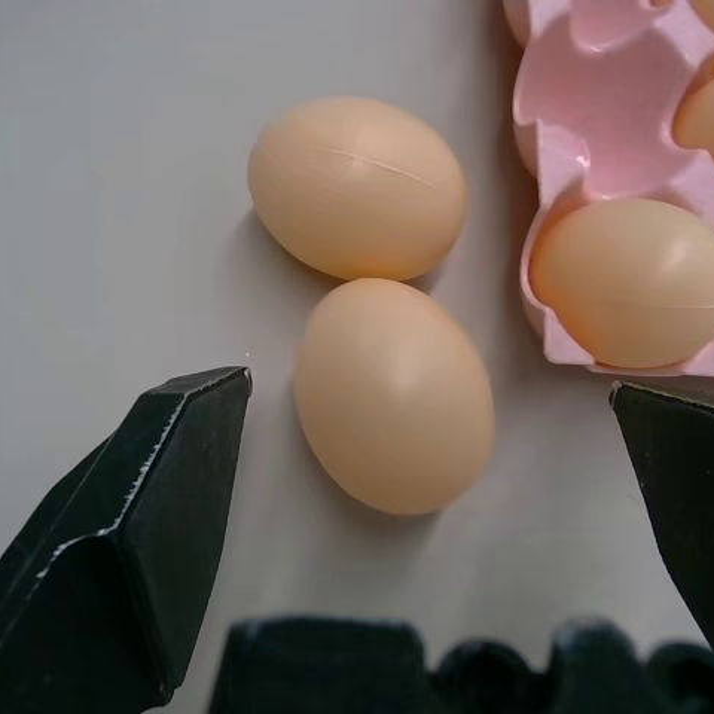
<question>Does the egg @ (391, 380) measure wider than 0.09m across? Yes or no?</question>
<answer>No</answer>
